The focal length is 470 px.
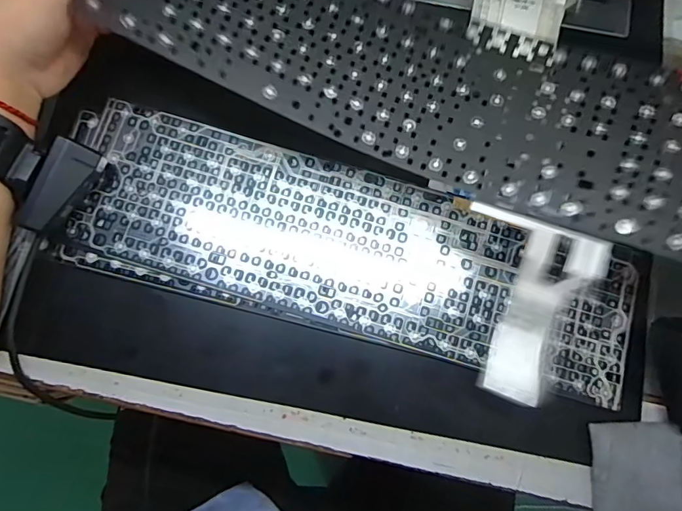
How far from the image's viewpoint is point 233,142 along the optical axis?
1.208 ft

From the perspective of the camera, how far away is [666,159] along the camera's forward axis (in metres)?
0.280

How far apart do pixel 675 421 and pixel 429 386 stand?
17.0 centimetres

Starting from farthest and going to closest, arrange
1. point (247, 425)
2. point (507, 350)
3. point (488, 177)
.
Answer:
point (247, 425)
point (488, 177)
point (507, 350)

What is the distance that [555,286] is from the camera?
0.893 feet

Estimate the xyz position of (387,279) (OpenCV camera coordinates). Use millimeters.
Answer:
(35, 18, 348)

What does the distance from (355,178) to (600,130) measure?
0.169 m

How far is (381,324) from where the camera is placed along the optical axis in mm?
342

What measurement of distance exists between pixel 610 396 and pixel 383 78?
0.276m

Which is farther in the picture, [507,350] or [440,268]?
[440,268]

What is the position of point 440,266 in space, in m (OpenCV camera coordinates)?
(0.075, 0.009, 0.351)

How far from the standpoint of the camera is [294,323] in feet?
1.118

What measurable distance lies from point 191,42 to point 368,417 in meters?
0.279

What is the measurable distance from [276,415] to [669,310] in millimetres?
300

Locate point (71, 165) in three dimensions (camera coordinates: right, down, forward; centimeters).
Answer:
(-18.8, -6.3, 33.0)

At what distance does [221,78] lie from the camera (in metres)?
0.304

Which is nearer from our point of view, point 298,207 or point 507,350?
point 507,350

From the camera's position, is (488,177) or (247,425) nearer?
(488,177)

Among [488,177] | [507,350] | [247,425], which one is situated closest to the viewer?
[507,350]

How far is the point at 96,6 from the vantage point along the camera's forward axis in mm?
295

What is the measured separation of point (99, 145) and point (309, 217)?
0.569 feet

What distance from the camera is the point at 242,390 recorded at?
33.6 cm

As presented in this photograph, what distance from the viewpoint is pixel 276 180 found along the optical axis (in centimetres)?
36.2
